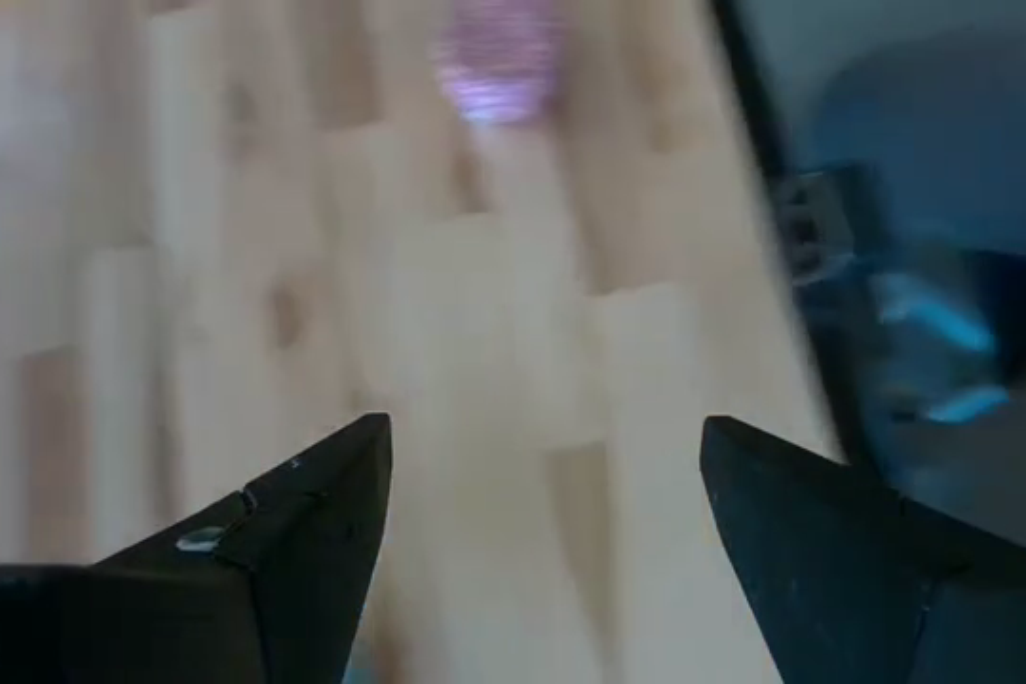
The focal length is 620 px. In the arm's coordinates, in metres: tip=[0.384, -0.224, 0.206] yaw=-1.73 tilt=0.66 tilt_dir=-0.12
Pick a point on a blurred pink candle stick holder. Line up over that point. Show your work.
Blurred pink candle stick holder: pixel (502, 46)
Spot straight below the gripper: (528, 516)
Error right in the picture ≈ -0.010 m
Error up in the picture ≈ 0.236 m
Picture right, in the arm's axes = (cos(yaw), sin(yaw)) = (cos(-1.73), sin(-1.73)) = (-0.159, -0.987)
Picture up, in the arm's axes = (-sin(yaw), cos(yaw)) = (0.987, -0.159)
Move = error right * picture right + error up * picture up = -0.010 * (-0.159, -0.987) + 0.236 * (0.987, -0.159) = (0.235, -0.028) m
Goal = tip + move = (0.384, -0.224) + (0.235, -0.028) = (0.619, -0.252) m
Distance to move = sqrt(0.235^2 + (-0.028)^2) = 0.237 m
Lined up already (within 0.02 m)? 0.237 >= 0.02, so no
